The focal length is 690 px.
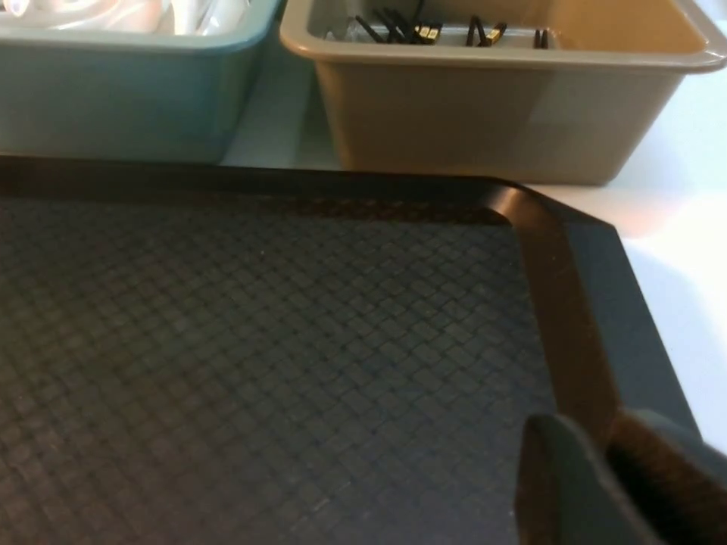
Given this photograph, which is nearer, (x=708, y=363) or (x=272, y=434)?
(x=272, y=434)

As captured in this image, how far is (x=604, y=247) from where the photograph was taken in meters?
0.328

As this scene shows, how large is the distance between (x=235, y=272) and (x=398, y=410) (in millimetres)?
117

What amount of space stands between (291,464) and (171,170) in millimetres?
212

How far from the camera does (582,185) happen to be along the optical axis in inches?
16.90

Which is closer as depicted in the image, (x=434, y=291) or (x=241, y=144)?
(x=434, y=291)

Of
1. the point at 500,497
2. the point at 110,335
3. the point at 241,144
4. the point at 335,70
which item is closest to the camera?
the point at 500,497

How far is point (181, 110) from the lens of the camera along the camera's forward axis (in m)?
0.391

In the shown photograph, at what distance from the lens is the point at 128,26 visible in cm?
45.4

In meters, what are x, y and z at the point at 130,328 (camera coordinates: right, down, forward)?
(-0.108, 0.026, 0.315)

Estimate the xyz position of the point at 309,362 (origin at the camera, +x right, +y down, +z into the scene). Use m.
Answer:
(-0.024, 0.040, 0.304)

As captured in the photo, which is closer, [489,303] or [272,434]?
[272,434]

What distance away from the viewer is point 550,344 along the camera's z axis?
31.2cm

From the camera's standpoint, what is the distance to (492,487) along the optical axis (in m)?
0.259

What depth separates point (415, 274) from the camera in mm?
353

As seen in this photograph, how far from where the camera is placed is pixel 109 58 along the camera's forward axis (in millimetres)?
358

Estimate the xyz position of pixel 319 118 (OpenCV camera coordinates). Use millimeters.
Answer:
(-31, -108, 481)

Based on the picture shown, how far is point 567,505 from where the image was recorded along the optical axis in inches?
3.34

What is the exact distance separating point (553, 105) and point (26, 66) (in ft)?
0.924

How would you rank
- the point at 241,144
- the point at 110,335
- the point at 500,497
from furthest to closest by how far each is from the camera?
1. the point at 241,144
2. the point at 110,335
3. the point at 500,497

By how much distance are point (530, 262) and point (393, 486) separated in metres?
0.152

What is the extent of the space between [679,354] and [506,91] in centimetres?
15.7

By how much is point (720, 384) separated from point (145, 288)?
27.1 centimetres
